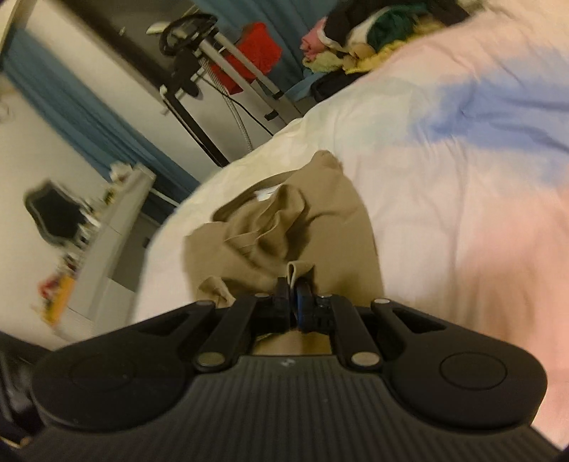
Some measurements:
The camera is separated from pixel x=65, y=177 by 1372mm.
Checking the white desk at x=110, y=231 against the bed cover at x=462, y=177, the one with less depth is the bed cover.
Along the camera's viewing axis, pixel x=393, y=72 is 377mm out.
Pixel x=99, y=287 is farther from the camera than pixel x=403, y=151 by 718mm.
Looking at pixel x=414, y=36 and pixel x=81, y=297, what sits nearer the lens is pixel x=414, y=36.
